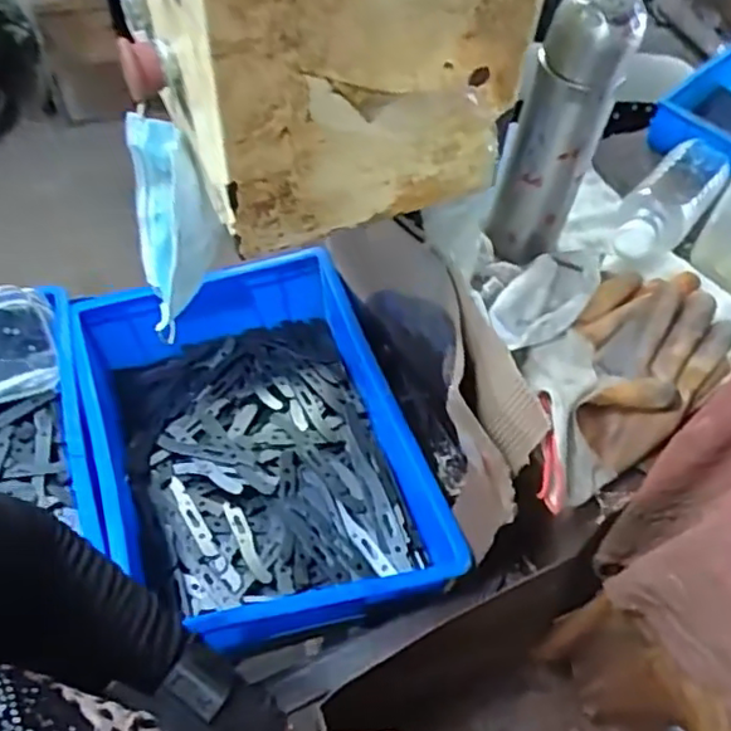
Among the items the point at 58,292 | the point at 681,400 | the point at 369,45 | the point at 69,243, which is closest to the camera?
the point at 369,45

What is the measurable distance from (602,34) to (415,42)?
17.0 cm

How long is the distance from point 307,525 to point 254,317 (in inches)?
11.07

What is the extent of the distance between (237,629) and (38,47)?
1935 millimetres

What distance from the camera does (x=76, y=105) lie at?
6.748 ft

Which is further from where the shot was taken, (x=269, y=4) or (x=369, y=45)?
(x=369, y=45)

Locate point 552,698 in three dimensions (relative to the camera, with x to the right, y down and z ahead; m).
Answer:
(0.174, 0.310, 0.684)

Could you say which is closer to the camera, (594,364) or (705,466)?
(705,466)

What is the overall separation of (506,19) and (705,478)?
0.333 m

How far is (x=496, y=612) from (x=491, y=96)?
35.8cm

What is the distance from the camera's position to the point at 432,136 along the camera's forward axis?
0.469 metres

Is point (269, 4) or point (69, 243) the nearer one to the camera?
point (269, 4)

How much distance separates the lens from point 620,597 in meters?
0.498

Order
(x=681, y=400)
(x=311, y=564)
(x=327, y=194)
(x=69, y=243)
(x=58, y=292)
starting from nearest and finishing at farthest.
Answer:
(x=327, y=194) → (x=681, y=400) → (x=311, y=564) → (x=58, y=292) → (x=69, y=243)

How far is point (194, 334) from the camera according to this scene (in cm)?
87.6

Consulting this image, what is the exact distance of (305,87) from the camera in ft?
1.334

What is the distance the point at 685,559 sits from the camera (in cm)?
45.5

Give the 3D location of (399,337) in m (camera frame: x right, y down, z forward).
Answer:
(0.034, -0.028, 0.746)

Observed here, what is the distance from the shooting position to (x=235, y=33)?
0.371 meters

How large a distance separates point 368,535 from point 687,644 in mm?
335

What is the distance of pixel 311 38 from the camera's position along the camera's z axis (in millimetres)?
383

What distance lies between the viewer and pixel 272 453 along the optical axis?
0.784 meters

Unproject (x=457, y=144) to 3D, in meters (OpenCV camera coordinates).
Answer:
(0.060, -0.145, 0.484)
